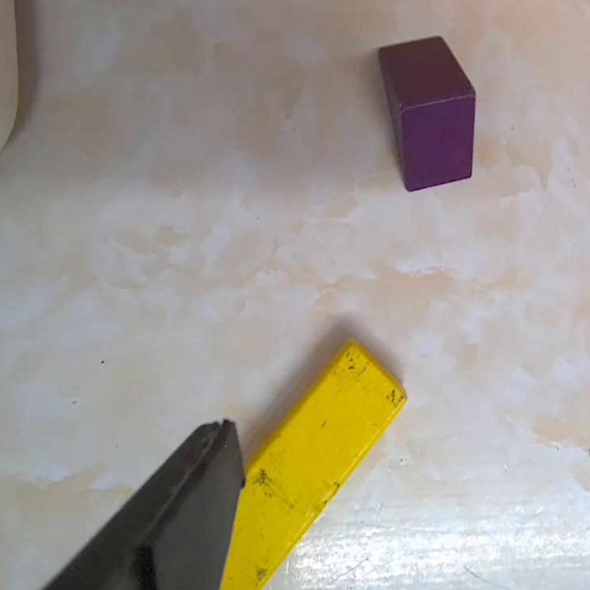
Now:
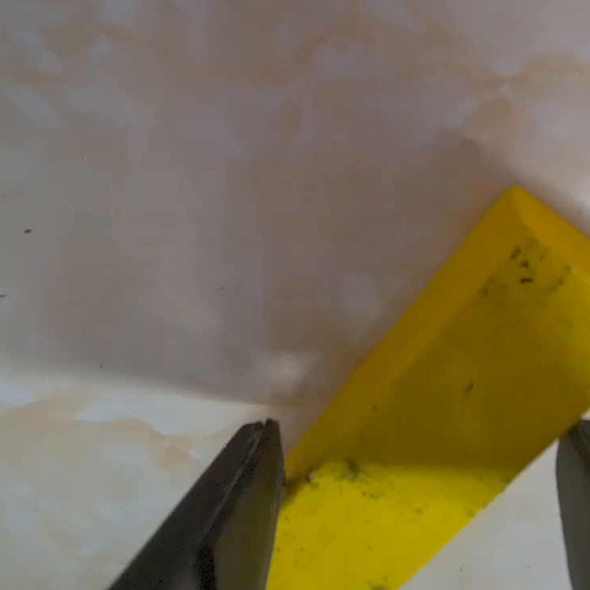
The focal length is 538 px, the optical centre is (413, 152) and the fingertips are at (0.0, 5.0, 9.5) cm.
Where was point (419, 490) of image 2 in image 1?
[293, 490]
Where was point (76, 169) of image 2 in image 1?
[137, 328]
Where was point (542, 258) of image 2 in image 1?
[358, 358]
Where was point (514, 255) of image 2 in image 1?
[347, 355]
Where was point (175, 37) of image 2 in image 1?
[198, 268]
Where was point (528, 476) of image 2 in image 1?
[347, 485]
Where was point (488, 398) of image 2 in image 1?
[331, 429]
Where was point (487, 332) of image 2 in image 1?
[333, 392]
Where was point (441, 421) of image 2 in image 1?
[309, 443]
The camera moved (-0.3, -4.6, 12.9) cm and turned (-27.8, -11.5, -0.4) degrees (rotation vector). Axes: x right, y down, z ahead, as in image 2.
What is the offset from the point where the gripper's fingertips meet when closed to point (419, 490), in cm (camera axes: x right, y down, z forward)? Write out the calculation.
Match in image 1: (293, 490)
Lens distortion: small
Without the rotation = (293, 490) rotated by (27.8, 11.5, 0.4) degrees = (413, 188)
Parallax in y = 188 - 490 = -302 px
Pixels from centre = 188 - 152 = 36 px
Depth = (focal length * move down - pixels from centre * move ahead) / parallax = (538 * (-4.6) - 36 * 12.9) / (-302) = (-2474.8 - 464.4) / (-302) = -2939.2 / (-302) = 9.7 cm
Right of the camera ≈ 0.1 cm
Down from the camera ≈ 5.7 cm
Offset = (right, down, depth) - fingertips = (0.1, 5.7, 9.7) - (0.0, 5.0, 9.5) = (0.1, 0.7, 0.2) cm
Between the fingers? yes
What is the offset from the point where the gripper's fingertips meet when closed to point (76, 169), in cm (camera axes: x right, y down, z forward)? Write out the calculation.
Match in image 1: (137, 328)
Lens distortion: small
Without the rotation = (137, 328) rotated by (27.8, 11.5, 0.4) degrees = (270, 55)
Parallax in x = 270 - 76 = 194 px
Pixels from centre = 270 - 413 = -143 px
Depth = (focal length * move right - pixels from centre * move ahead) / parallax = (538 * (-0.3) - (-143) * 12.9) / 194 = (-161.4 - (-1844.7)) / 194 = 1683.3 / 194 = 8.7 cm
Right of the camera = (x - centre x) * depth / focal length = (76 - 413) * 8.7 / 538 = -5.4 cm
Down from the camera = (y - centre y) * depth / focal length = (169 - 152) * 8.7 / 538 = 0.3 cm
Offset = (right, down, depth) - fingertips = (-5.4, 0.3, 8.7) - (0.0, 5.0, 9.5) = (-5.4, -4.7, -0.8) cm
Between the fingers? no
